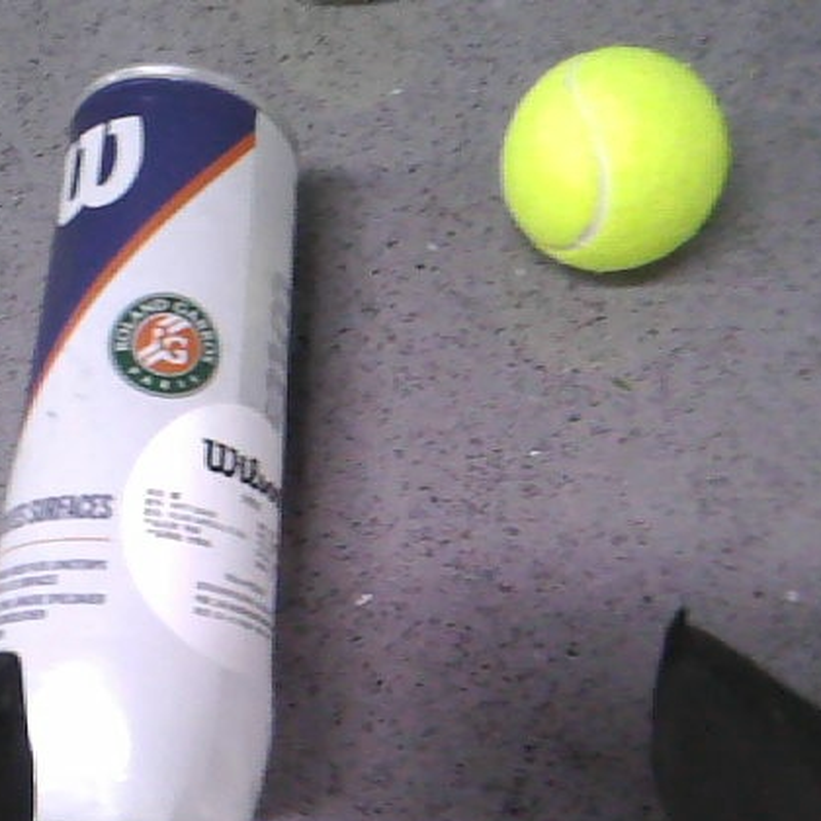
- What would you say the width of the ball at (612,155) is, in cm?
= 6.3
- Hey, which is nearer the camera, the ball at (612,155) or the can at (159,450)?
= can
